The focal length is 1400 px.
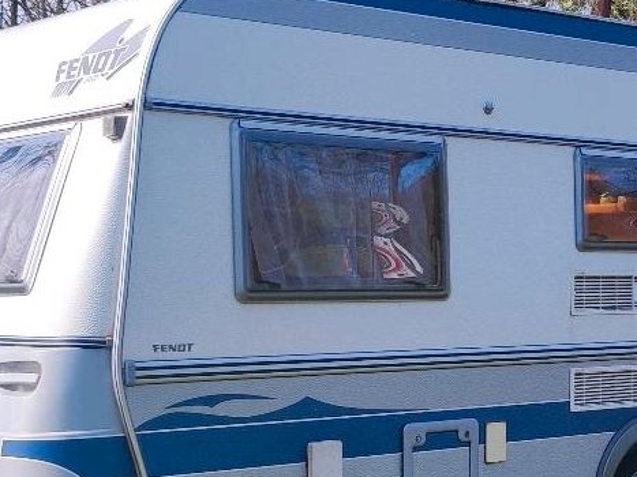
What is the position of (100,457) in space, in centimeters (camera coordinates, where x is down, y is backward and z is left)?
(87, -562, 87)

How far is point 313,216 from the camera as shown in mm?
6371

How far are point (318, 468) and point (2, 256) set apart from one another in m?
1.65

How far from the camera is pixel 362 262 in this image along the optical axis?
6.50m

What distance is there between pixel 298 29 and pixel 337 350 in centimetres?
147

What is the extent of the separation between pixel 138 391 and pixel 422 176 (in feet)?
6.09

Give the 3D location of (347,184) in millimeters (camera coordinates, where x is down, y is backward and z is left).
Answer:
(-248, -6496, -133)

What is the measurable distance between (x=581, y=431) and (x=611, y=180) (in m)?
1.36

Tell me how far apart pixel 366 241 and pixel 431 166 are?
0.55 meters

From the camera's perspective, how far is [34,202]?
6062mm

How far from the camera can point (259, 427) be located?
6085 millimetres

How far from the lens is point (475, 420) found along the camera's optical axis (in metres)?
6.83

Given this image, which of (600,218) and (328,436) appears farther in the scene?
(600,218)

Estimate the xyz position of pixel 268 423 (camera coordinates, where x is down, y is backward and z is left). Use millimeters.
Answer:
(805, -6110, 220)

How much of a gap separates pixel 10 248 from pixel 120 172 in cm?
66

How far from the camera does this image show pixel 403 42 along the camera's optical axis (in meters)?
6.80

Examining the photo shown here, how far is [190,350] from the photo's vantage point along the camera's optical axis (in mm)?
5873

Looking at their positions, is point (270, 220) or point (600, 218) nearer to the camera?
point (270, 220)

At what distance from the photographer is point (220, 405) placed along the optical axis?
597cm

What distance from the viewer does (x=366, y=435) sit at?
253 inches

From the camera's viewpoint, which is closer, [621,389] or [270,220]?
[270,220]
